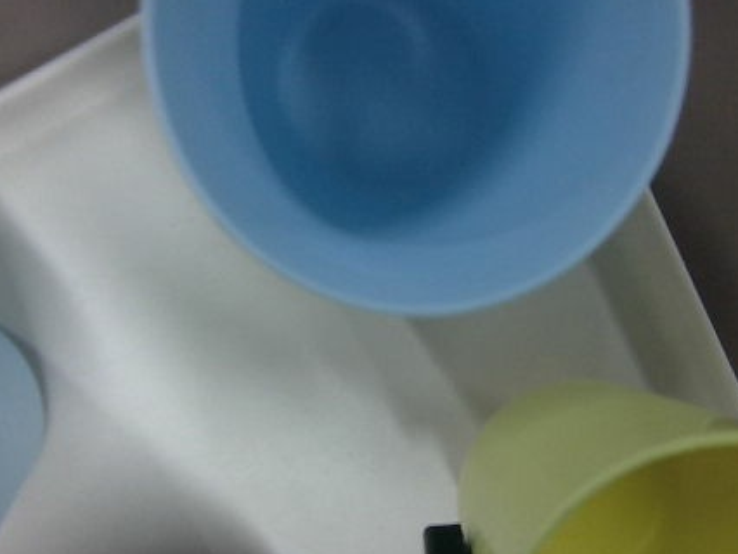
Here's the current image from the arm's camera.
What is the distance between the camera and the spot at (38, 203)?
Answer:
approx. 197 mm
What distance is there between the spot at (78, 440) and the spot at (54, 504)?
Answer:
approx. 19 mm
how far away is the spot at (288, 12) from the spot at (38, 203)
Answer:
approx. 77 mm
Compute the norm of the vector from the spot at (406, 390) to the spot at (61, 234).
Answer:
approx. 93 mm
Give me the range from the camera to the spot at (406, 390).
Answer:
approx. 208 mm
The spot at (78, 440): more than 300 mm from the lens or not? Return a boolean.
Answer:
false
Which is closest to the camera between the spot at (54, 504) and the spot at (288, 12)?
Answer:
the spot at (288, 12)
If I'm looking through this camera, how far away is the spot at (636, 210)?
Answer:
approx. 199 mm
